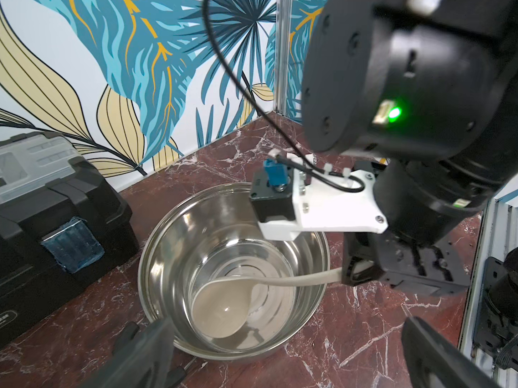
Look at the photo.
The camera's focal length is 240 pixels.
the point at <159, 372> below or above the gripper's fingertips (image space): Below
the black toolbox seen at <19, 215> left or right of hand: Left
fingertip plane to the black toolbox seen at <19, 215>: 18.1 cm
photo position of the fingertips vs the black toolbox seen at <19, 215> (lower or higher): Lower
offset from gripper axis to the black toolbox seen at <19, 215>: 32.1 cm left / 6.5 cm down
